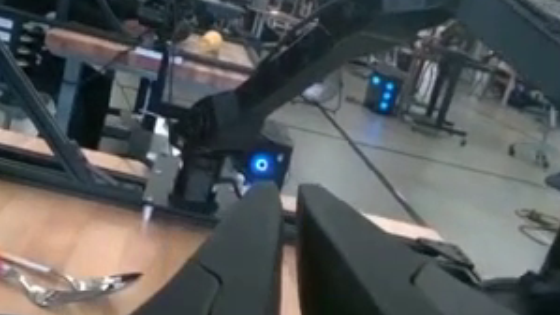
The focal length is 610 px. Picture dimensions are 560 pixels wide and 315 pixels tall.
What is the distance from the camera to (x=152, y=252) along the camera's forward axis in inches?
25.92

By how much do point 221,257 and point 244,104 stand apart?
644mm

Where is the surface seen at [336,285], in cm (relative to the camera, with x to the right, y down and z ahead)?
(0.7, 1.7, 8.3)

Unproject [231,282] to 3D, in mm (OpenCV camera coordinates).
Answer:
(-6, 14, 69)

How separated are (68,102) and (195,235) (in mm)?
1327

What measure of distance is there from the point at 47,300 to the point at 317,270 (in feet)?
1.60

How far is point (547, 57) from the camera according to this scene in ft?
1.49

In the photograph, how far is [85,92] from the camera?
1988 mm

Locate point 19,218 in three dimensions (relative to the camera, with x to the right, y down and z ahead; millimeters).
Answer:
(-283, 66, 645)

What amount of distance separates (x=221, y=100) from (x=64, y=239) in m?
0.25

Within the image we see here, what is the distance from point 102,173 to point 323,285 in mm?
738

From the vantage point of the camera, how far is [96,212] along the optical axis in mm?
711

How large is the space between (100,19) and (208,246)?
2101 mm

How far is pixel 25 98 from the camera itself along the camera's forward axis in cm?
70.6

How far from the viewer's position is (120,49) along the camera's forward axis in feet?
5.98

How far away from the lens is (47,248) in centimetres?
60.3

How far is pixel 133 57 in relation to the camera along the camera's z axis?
1.82 m

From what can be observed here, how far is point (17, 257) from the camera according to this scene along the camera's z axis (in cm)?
57.1
